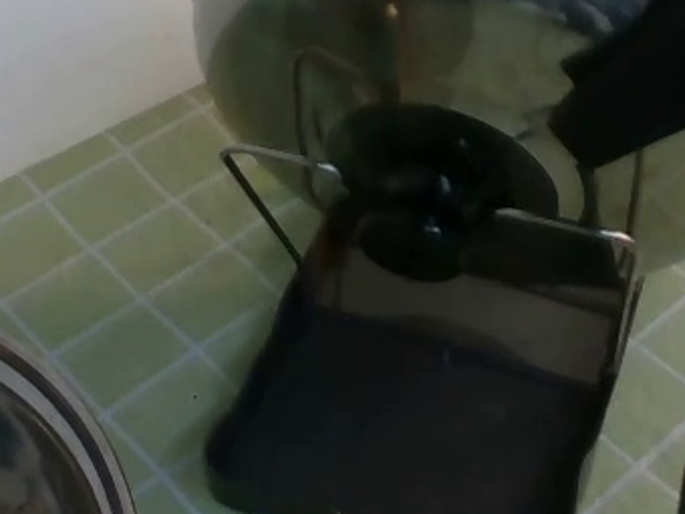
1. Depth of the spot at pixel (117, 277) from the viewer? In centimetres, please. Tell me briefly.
Roughly 59.8 cm.
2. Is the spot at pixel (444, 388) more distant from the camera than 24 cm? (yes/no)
yes
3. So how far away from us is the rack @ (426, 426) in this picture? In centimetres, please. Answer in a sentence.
It's about 53.5 cm away.
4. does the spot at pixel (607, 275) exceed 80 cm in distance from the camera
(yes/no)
no
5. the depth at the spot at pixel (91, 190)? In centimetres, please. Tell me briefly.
64.1 cm from the camera.
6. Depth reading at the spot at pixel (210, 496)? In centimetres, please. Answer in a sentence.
The camera is 51.4 cm from the spot at pixel (210, 496).
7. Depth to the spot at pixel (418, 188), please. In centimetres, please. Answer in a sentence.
Its depth is about 42.8 cm.
